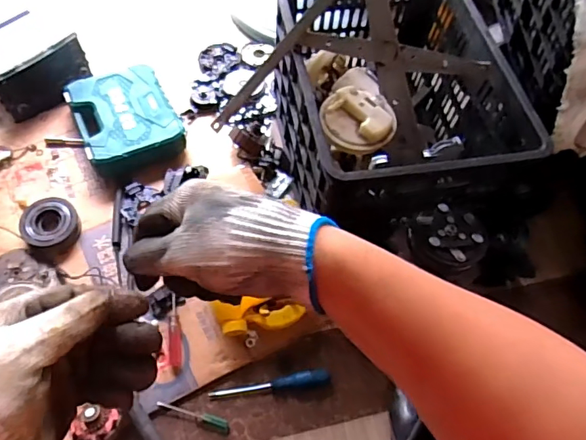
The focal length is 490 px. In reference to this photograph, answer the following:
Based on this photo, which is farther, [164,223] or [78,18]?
[78,18]

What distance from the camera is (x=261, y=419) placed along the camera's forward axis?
801 mm

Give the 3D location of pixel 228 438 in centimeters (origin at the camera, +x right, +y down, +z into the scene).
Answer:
(-10.5, 34.9, 77.7)

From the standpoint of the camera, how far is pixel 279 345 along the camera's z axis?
2.758ft

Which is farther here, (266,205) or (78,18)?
(78,18)

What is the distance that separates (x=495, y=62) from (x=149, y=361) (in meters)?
0.765

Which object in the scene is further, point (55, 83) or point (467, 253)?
point (55, 83)

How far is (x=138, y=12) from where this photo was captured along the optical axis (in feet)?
4.159

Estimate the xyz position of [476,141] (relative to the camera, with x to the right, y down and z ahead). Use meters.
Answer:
(0.338, -0.146, 0.934)

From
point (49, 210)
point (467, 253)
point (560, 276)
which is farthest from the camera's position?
point (560, 276)

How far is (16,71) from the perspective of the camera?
0.984m

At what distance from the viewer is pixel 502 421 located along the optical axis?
264 mm

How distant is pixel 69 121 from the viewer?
105.0cm

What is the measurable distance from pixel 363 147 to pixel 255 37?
0.597 meters

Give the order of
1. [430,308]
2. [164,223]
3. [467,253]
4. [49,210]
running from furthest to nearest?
[49,210] > [467,253] > [164,223] > [430,308]

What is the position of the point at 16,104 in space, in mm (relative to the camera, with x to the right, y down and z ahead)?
(-593, -247, 1004)

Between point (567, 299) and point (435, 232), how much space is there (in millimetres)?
445

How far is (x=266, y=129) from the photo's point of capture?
1.072 m

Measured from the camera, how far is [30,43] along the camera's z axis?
3.656ft

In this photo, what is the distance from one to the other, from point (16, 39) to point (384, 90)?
34.21 inches

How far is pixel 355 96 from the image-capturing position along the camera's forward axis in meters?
0.791

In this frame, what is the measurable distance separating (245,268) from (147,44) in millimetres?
1072

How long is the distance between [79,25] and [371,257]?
3.805 ft
